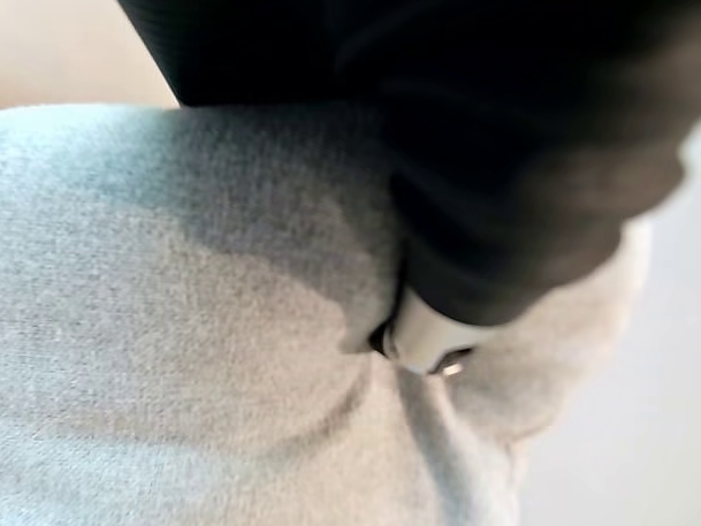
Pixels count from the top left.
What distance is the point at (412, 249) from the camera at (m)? roughly 0.076 meters
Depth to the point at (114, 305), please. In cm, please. roughly 8.1 centimeters
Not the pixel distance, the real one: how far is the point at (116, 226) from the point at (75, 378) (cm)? roughly 3.4 centimeters
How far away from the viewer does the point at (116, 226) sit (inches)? roughly 3.3 inches
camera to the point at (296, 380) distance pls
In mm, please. roughly 93 millimeters
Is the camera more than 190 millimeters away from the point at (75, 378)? no
